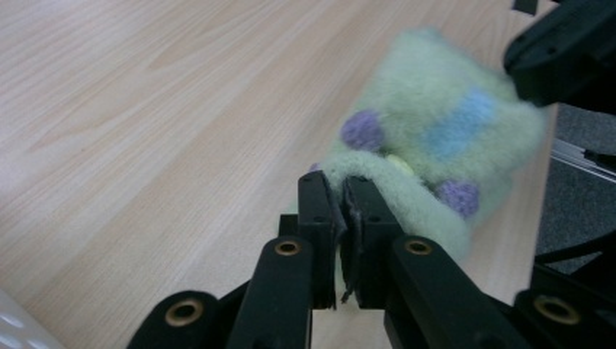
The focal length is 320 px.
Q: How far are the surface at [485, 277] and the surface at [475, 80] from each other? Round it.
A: 4in
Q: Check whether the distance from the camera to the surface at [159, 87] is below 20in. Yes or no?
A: yes
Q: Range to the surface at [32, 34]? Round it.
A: 9in
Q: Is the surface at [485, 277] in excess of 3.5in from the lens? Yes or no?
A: yes
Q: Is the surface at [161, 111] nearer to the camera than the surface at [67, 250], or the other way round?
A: the surface at [67, 250]
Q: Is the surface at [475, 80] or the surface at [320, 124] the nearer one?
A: the surface at [475, 80]
